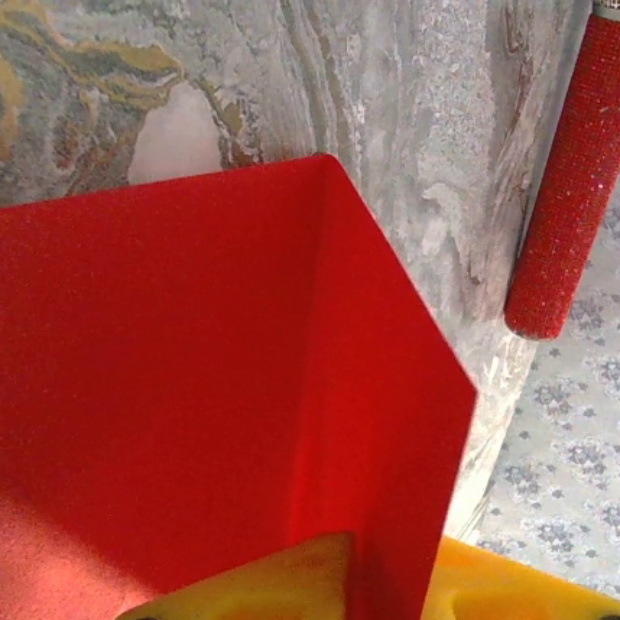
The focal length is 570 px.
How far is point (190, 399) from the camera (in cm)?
11.3
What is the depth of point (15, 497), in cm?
8.6
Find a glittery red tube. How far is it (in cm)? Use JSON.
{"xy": [619, 54], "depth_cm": 27.2}
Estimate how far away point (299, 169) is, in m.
0.115
